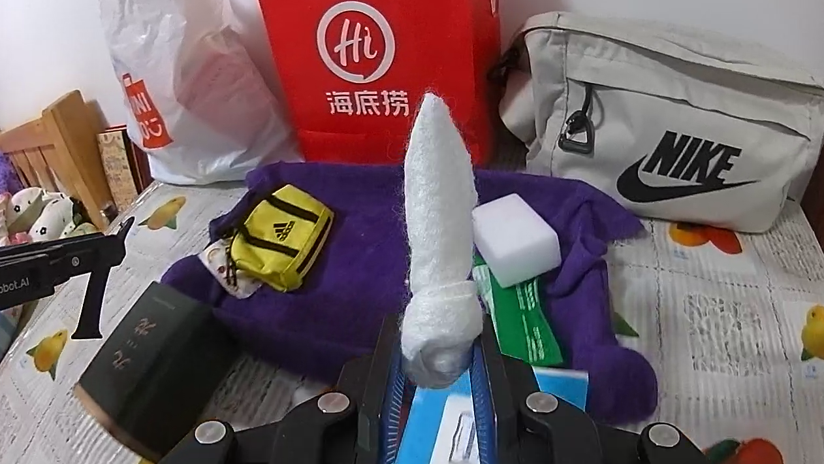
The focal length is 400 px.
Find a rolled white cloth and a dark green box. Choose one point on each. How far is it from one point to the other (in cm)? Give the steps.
Rolled white cloth: at (437, 230), depth ≈ 11.2 cm
Dark green box: at (155, 361), depth ≈ 20.6 cm
Gap across the image ≈ 20.6 cm
Depth gap = 20.6 − 11.2 = 9.4 cm
Total distance = √(gap across the image² + depth gap²) = √(20.6² + 9.4²) = 22.6 cm
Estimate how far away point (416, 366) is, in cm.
10.0
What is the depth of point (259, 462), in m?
0.061
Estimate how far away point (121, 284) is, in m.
0.345
